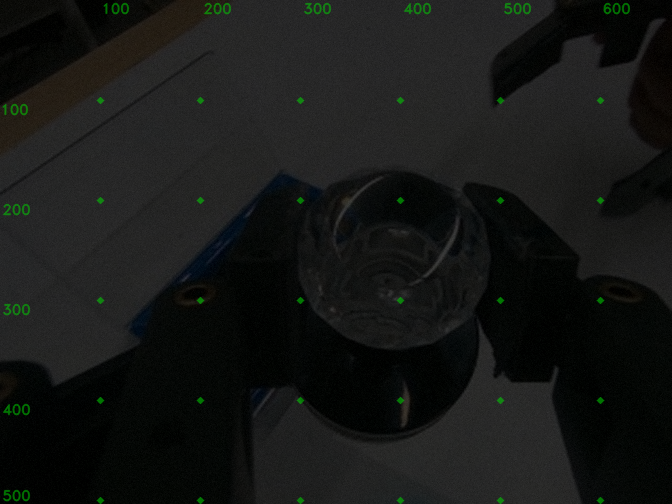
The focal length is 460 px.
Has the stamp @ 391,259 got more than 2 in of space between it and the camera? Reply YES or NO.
YES
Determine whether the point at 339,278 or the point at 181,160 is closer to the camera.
the point at 339,278
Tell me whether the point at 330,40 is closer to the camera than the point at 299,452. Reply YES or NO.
NO
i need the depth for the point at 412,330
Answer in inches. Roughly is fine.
3 in
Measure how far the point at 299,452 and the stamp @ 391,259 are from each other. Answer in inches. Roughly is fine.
6 in
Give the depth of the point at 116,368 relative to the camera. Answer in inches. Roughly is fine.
3 in
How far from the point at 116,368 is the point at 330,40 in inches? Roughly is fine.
17 in
